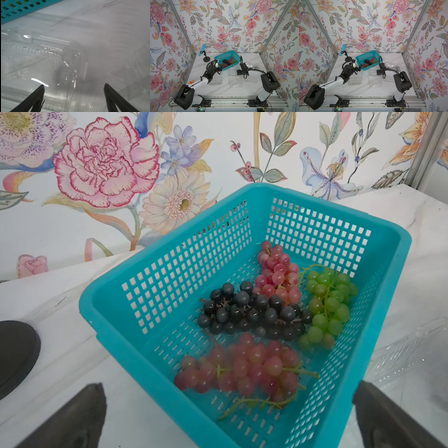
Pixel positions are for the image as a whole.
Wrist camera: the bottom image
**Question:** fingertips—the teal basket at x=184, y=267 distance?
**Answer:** 278 millimeters

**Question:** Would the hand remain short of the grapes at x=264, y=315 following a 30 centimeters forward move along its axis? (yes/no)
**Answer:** no

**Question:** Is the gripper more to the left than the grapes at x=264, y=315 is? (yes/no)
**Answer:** yes

